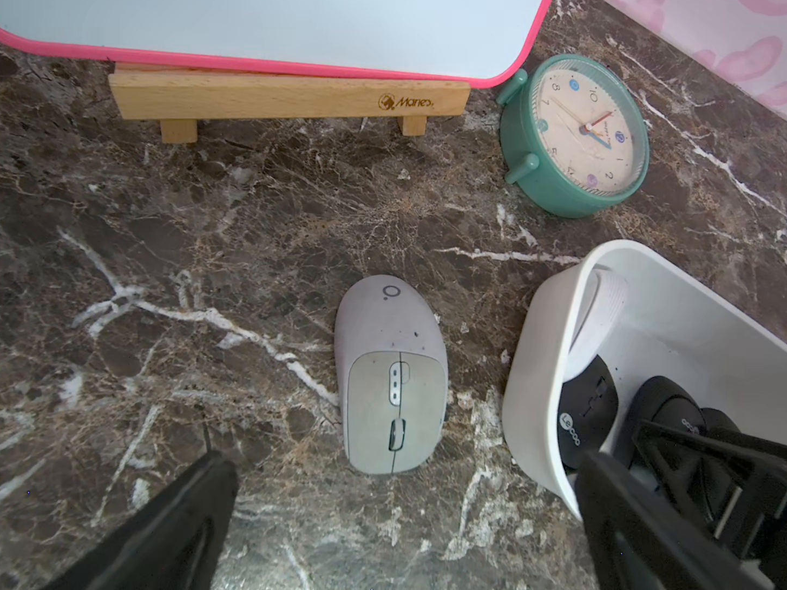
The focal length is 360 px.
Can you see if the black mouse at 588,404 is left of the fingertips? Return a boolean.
False
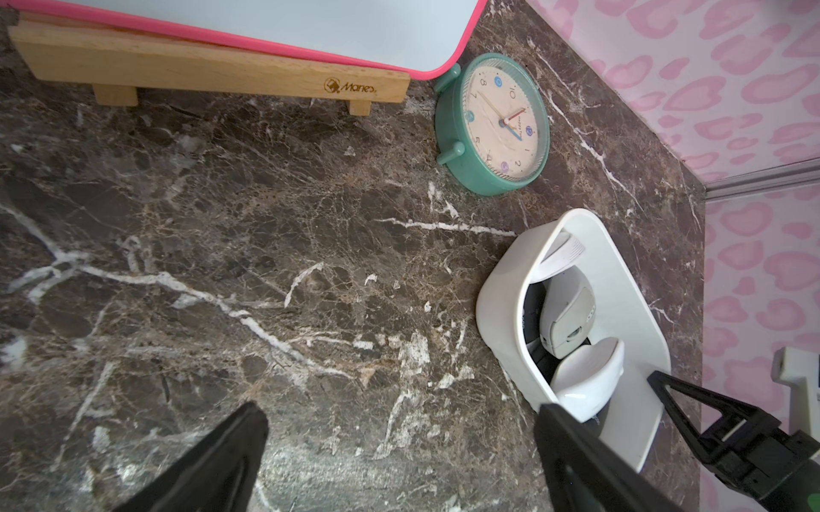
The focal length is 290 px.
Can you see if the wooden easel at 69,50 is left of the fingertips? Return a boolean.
True
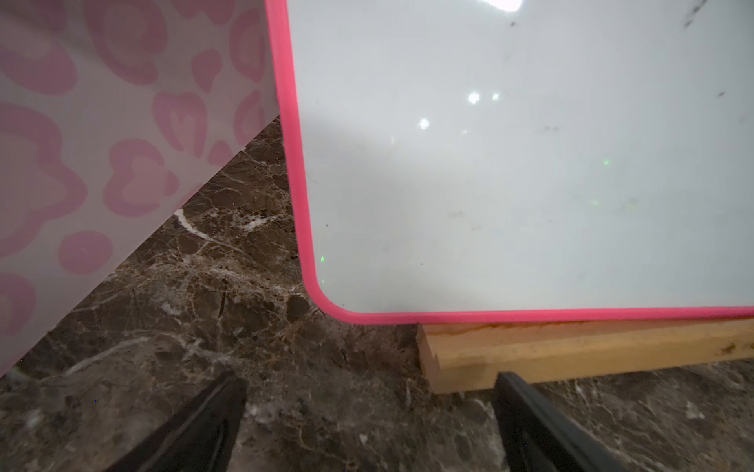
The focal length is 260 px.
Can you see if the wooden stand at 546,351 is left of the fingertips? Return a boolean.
False
